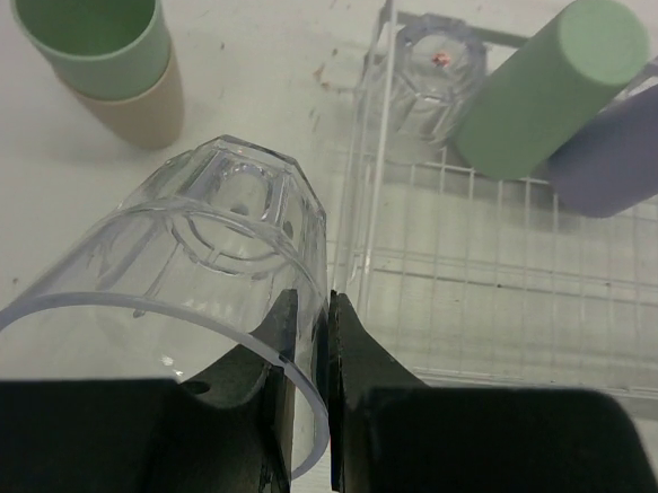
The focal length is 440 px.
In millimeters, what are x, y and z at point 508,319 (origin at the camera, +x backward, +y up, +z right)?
(-398, -67, 164)

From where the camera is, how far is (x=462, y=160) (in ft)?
1.394

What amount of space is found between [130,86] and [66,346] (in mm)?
163

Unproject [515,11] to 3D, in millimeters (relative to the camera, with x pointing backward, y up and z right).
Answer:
(-469, 253, 201)

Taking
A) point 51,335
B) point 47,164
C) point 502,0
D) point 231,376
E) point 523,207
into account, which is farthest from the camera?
point 502,0

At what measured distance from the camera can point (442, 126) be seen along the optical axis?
311 mm

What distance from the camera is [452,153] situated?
0.425 m

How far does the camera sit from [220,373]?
8.4 centimetres

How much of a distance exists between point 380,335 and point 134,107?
0.258m

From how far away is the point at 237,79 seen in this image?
0.411 meters

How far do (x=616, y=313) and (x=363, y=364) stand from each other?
16.65 inches

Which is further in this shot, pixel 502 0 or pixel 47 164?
pixel 502 0

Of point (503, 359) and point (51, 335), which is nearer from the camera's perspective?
point (51, 335)

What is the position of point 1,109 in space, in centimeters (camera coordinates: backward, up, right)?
(-37.8, 11.6, -27.9)

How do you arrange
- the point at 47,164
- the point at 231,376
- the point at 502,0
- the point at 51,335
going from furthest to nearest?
the point at 502,0, the point at 47,164, the point at 51,335, the point at 231,376

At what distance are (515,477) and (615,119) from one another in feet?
1.203

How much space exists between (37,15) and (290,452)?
0.912ft

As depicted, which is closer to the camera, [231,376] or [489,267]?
[231,376]

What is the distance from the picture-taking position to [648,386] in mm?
400

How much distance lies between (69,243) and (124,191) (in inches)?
2.40

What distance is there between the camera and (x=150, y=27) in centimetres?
24.8

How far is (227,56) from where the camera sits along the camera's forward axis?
0.414m

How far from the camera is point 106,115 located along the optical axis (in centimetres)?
29.9
